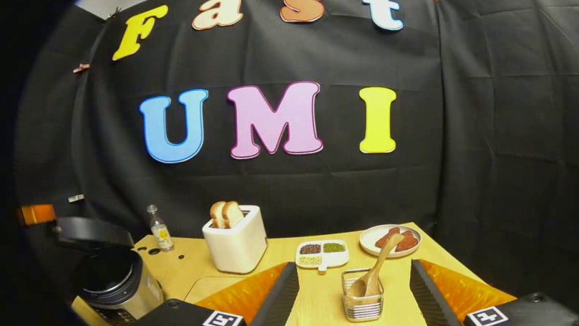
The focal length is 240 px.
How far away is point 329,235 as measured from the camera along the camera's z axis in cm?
82.3

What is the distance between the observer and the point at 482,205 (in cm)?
72.7

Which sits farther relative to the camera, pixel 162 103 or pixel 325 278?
pixel 162 103

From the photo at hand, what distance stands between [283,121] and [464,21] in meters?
1.126

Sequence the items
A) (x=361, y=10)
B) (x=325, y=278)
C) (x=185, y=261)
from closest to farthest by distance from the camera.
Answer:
(x=325, y=278), (x=185, y=261), (x=361, y=10)

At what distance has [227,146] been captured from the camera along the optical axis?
0.935 m

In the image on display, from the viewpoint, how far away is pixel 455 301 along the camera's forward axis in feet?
0.215

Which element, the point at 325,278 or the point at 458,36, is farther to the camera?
the point at 458,36

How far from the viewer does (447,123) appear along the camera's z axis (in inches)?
35.06

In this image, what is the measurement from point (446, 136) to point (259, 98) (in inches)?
35.32

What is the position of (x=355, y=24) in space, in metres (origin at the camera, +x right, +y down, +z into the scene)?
(0.258, -0.748, 0.864)

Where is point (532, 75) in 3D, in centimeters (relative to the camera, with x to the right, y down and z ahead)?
(93.0, -42.7, 44.1)

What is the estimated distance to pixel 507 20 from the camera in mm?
460

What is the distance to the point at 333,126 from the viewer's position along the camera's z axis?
0.925 metres

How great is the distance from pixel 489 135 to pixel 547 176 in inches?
13.88

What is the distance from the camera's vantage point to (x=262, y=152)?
0.938m

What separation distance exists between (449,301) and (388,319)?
41.5cm

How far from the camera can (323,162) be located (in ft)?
3.092

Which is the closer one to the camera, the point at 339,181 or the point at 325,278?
the point at 325,278

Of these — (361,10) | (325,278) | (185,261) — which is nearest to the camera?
(325,278)

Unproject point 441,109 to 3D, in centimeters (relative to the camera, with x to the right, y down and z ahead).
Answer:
(73.2, -30.8, 90.9)

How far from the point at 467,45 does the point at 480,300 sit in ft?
4.168

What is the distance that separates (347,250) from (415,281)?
607mm
